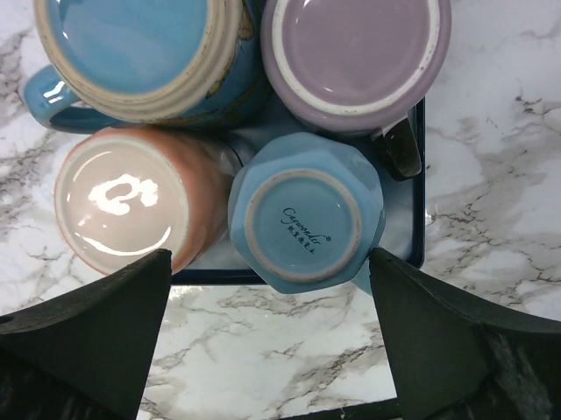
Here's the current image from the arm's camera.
Euclidean distance, fingertips → the dark blue tray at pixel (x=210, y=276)? approx. 13.4 cm
Distance, please: fingertips to the purple-based mug at pixel (x=355, y=52). approx. 9.6 cm
hand lined up w/ the light blue faceted mug at pixel (x=305, y=214) to within 4.3 cm? yep
How far laterally do the gripper fingers have to travel to be aligned with the pink mug at pixel (x=123, y=201)? left 7.2 cm
